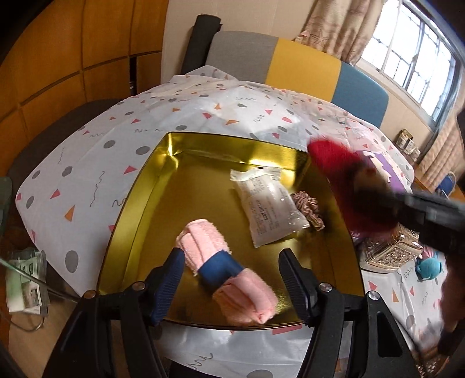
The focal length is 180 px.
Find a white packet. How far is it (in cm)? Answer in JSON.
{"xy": [273, 215], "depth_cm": 22.3}
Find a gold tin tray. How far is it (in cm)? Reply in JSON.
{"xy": [183, 184], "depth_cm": 27.4}
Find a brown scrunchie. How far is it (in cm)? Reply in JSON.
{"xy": [307, 205], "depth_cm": 24.9}
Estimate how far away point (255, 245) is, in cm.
21.7
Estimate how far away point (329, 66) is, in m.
0.645
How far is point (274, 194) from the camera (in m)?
0.233
